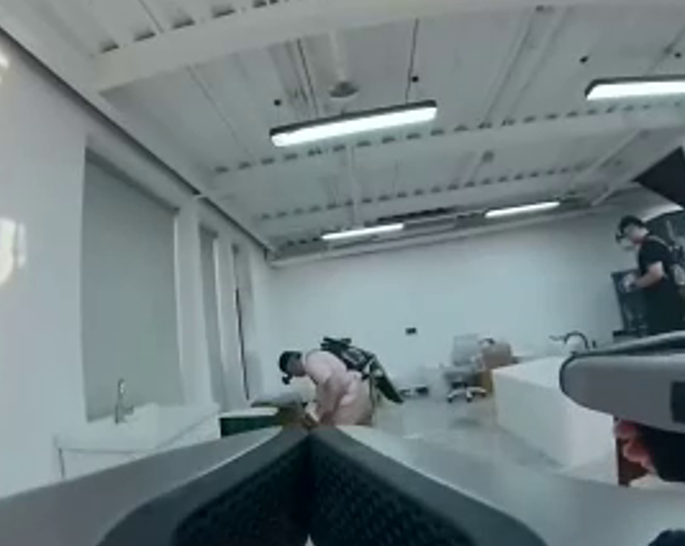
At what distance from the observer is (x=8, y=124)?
1.39 m

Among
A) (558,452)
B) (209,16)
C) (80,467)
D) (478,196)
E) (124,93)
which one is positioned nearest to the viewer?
(80,467)

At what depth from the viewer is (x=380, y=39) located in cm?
218.6

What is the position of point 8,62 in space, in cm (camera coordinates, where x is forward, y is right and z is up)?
(136.0, -164.7, 104.3)

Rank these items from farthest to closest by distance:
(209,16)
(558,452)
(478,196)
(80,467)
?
(478,196) > (558,452) > (209,16) > (80,467)

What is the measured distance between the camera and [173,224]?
3.51 meters

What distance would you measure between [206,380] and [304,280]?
93.57 inches

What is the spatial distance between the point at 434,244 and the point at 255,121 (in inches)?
131.47

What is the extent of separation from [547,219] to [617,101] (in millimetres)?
2384

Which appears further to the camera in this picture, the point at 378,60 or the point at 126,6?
the point at 378,60

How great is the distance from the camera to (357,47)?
2221 mm

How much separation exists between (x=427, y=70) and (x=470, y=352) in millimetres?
4000

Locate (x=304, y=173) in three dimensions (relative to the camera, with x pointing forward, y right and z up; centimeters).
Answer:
(366.2, -36.6, 97.3)

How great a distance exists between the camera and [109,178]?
8.142ft

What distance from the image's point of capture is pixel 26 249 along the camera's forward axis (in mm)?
1508

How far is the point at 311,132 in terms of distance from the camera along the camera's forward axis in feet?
8.33

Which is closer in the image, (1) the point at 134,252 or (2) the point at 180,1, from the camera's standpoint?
(2) the point at 180,1

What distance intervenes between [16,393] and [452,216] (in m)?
4.99

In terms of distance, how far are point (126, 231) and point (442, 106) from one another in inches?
108.57

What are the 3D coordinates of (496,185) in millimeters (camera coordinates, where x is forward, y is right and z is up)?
(5010, 2081, 1149)

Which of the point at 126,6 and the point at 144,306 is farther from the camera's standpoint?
the point at 144,306

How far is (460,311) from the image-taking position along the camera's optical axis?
17.653 ft

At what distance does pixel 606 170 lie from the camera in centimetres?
491.2
